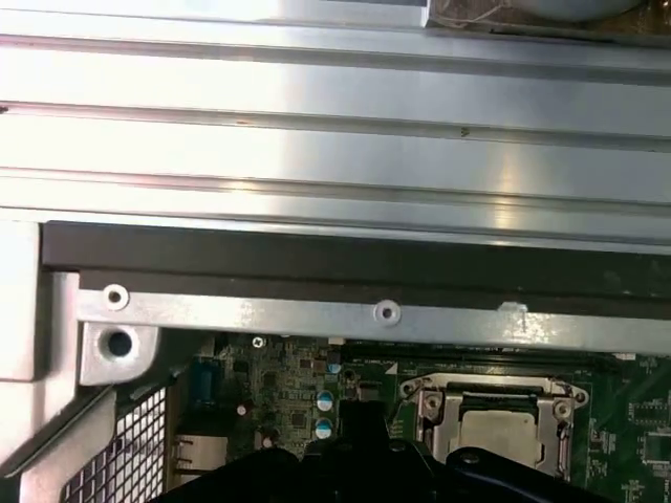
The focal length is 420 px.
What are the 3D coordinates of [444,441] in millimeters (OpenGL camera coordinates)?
(59, -98, -219)

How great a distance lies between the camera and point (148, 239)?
7.5 cm

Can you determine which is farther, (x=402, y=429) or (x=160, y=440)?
(x=402, y=429)

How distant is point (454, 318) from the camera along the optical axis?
76 millimetres

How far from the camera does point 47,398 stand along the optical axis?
0.259ft

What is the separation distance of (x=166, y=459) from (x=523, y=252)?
185 mm

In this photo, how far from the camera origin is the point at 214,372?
222 mm

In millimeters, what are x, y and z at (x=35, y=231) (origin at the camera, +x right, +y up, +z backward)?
(-54, 5, -74)

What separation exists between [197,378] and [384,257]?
0.570 ft

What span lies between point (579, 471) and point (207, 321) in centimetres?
24.2

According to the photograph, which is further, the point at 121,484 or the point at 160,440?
the point at 160,440

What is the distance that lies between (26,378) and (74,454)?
0.02 metres

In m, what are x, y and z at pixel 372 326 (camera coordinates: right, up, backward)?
(0.007, -0.013, -0.076)

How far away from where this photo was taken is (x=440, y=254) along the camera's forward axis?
7.5 centimetres

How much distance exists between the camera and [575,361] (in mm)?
223

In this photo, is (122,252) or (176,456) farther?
(176,456)

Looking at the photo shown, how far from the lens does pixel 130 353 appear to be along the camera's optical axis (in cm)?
7.9

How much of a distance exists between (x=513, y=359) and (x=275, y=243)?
19.3cm

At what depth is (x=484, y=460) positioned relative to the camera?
108 millimetres

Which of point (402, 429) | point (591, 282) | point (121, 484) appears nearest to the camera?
point (591, 282)

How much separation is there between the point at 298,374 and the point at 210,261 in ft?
0.53

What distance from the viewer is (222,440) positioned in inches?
7.72

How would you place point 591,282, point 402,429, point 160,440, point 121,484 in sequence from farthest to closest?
1. point 402,429
2. point 160,440
3. point 121,484
4. point 591,282
